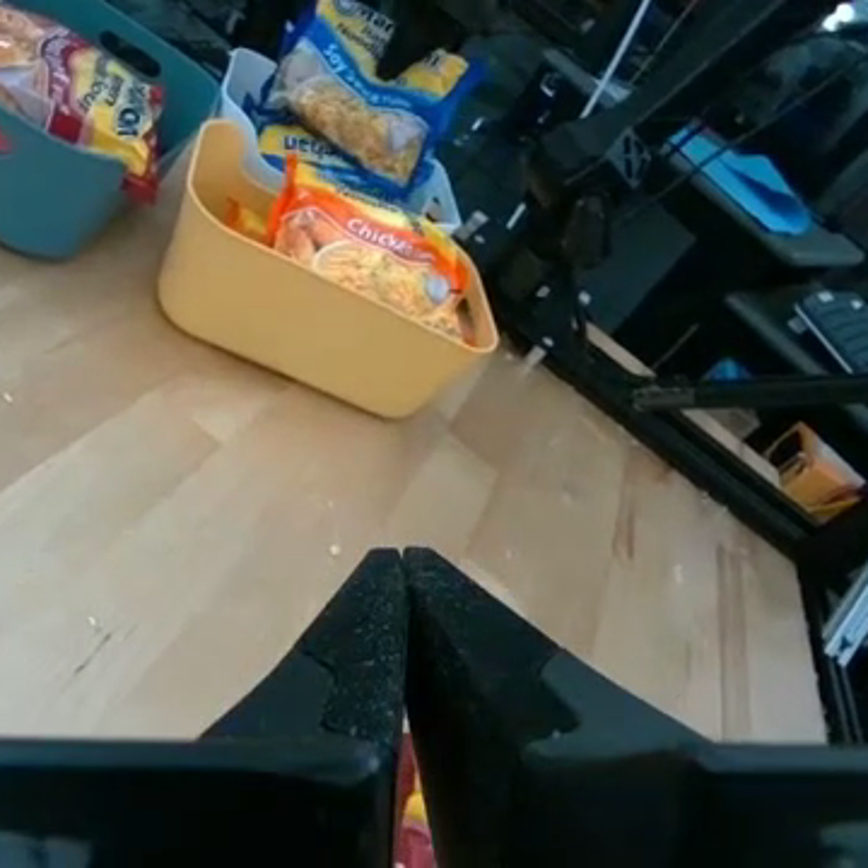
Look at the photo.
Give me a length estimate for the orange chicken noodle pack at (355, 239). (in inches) 5.0 in
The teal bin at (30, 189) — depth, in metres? 0.401 m
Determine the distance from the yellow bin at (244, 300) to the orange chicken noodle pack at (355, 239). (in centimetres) 7.9 cm
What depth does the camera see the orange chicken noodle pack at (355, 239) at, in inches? 18.3 in
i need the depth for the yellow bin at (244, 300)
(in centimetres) 44.1 cm
